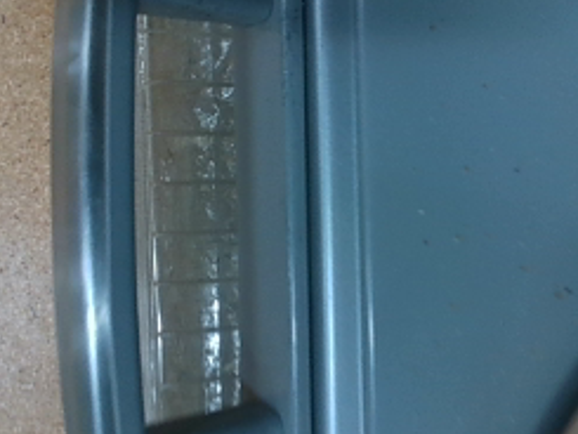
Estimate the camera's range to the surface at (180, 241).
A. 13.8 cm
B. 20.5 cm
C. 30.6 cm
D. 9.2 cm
C. 30.6 cm
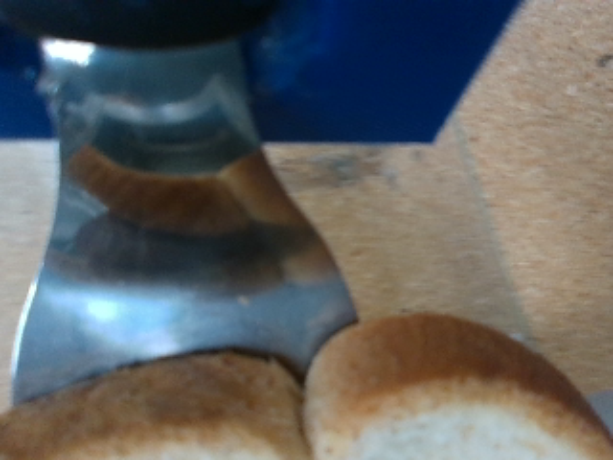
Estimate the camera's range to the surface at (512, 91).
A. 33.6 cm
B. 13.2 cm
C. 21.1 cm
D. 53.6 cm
C. 21.1 cm
